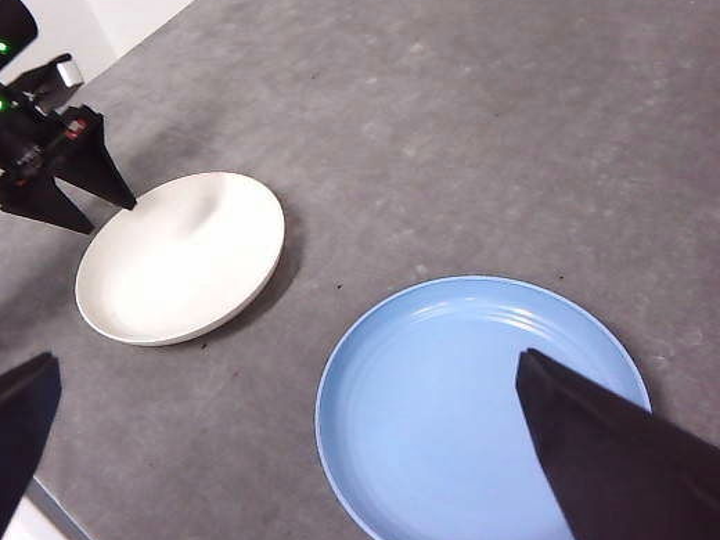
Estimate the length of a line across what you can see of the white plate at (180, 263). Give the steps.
True size: about 19.7 cm
Opposite edges: (88, 322), (275, 197)
Size in the image = sqrt((275 - 88)^2 + (322 - 197)^2) = 225 px
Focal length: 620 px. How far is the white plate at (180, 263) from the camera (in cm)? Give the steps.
Distance from the camera = focal length * true size / size in the image = 620 * 19.7 / 225 = 54.3 cm
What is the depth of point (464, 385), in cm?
41.8
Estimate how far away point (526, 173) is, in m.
0.538
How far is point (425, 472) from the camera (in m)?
0.387
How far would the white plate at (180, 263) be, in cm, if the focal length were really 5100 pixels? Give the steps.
Distance from the camera = focal length * true size / size in the image = 5100 * 19.7 / 225 = 446.5 cm
